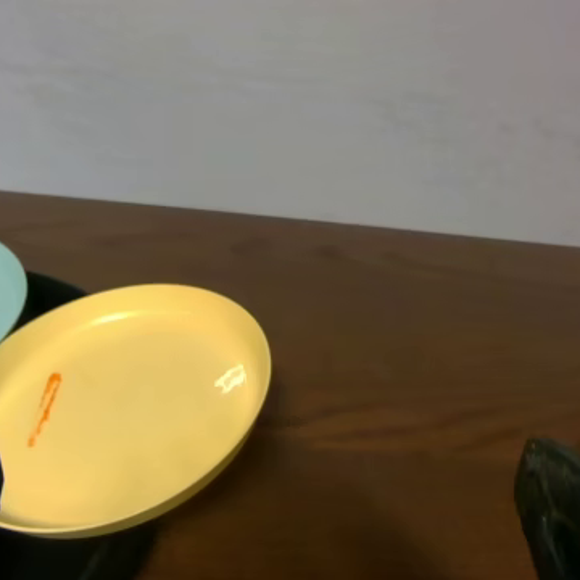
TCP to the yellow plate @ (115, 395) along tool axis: 19.3 cm
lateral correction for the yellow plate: Left
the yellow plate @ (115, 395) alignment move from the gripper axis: Left 8.5 cm; down 12.3 cm
